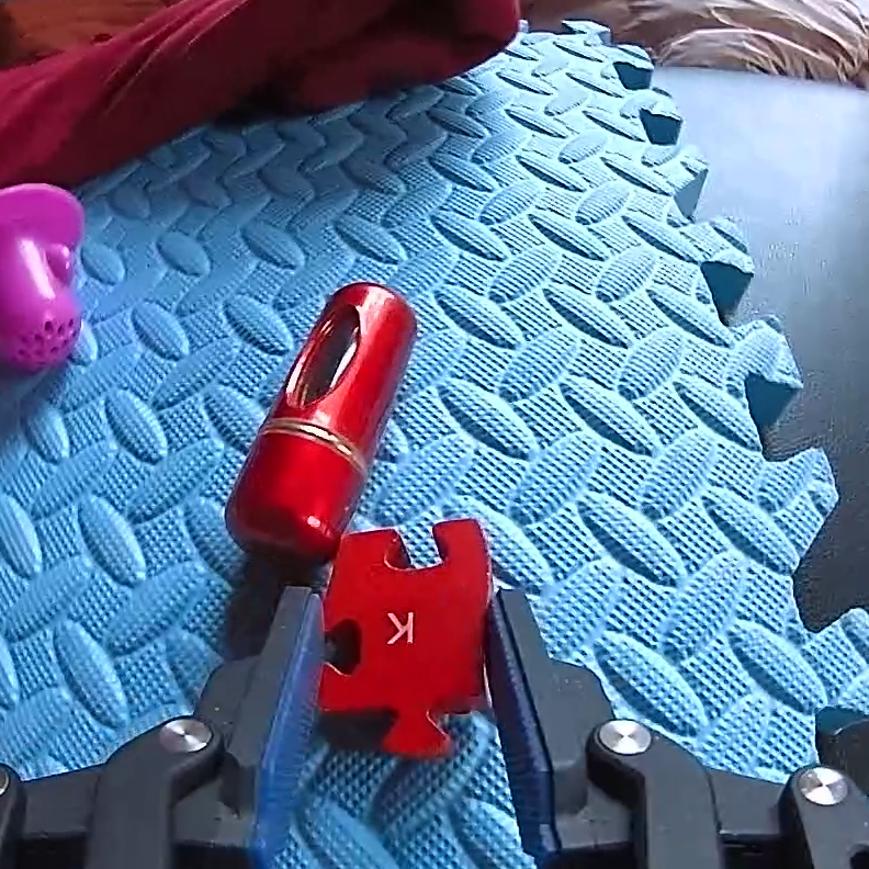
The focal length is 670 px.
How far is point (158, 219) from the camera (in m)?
0.23
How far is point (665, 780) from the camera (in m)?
0.07
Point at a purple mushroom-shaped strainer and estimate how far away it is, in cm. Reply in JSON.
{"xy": [18, 283], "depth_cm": 17.2}
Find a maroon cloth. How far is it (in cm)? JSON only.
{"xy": [221, 47], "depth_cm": 21.6}
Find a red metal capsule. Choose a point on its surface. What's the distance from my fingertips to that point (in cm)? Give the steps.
Where the fingertips would meet: pixel (407, 613), depth: about 12.9 cm
Red metal capsule: pixel (325, 420), depth: about 14.6 cm
Ahead = object depth - fingertip depth = 14.6 - 12.9 = 1.7 cm
Right of the fingertips: about -1.8 cm
Down from the fingertips: about -3.8 cm
Distance = sqrt(ahead^2 + right^2 + down^2) = sqrt(1.7^2 + (-1.8)^2 + (-3.8)^2) = 4.5 cm
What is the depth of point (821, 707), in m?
0.12
